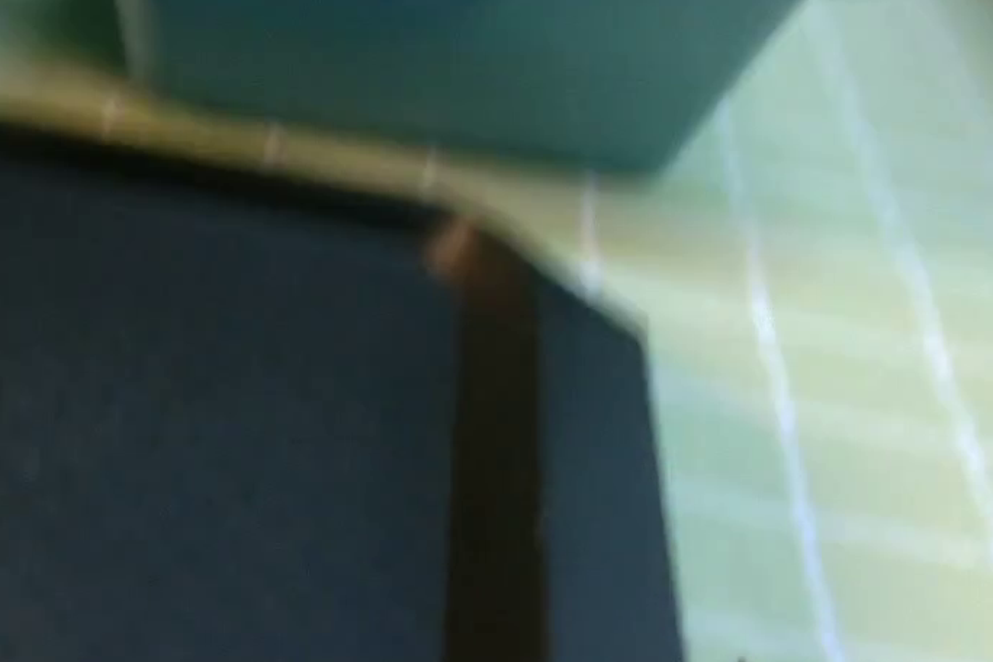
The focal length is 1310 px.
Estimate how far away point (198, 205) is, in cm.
36.8
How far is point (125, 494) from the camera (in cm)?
28.8
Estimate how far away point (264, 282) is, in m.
0.352
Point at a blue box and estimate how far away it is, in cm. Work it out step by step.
Position in the image: (463, 51)
Edge pixels: (124, 32), (773, 32)
Apparent size = 773 - 124 = 649 px
Physical size ≈ 17.7 cm
Distance = focal length × physical size / apparent size = 1310 × 17.7 / 649 = 35.7 cm
